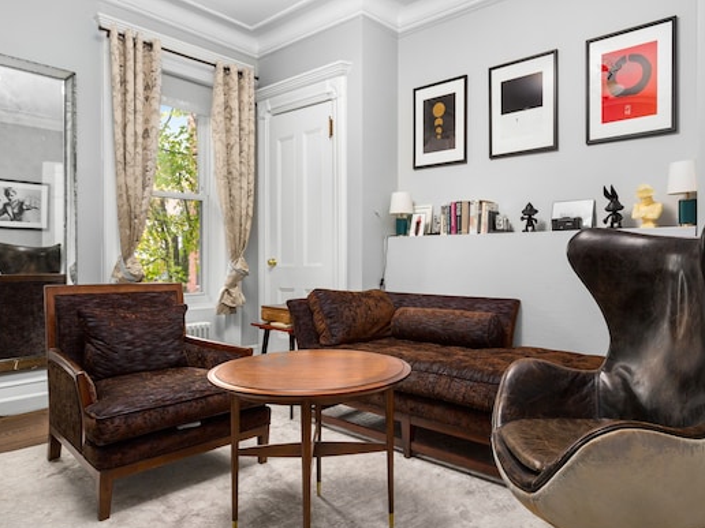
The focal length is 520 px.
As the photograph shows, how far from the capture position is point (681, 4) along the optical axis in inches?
112

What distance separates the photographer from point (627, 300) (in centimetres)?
185

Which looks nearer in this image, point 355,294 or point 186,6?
point 355,294

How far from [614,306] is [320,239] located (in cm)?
272

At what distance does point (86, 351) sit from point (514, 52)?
127 inches

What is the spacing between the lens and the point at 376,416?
3.29 metres

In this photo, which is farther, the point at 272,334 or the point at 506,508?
the point at 272,334

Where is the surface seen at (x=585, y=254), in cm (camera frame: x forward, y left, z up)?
(191, -88, 4)

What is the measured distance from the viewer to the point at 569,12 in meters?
3.30

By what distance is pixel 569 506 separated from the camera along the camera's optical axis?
132 cm

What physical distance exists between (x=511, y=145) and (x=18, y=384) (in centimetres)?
368

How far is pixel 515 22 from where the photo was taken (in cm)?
356

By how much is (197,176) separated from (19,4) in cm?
166

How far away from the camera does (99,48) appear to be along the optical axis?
3.85m

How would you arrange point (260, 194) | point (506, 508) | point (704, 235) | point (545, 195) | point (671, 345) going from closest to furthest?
point (704, 235), point (671, 345), point (506, 508), point (545, 195), point (260, 194)

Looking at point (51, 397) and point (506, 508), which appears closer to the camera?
point (506, 508)

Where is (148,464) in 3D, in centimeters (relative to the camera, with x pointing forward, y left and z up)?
(221, 85, -84)

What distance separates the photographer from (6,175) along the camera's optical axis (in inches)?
135

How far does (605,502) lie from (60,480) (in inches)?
91.3

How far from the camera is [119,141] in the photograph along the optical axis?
3.85 metres

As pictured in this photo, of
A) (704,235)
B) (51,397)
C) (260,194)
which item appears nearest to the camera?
(704,235)

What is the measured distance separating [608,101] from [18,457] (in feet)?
12.6

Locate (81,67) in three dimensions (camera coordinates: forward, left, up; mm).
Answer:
(3770, 1912, 1390)
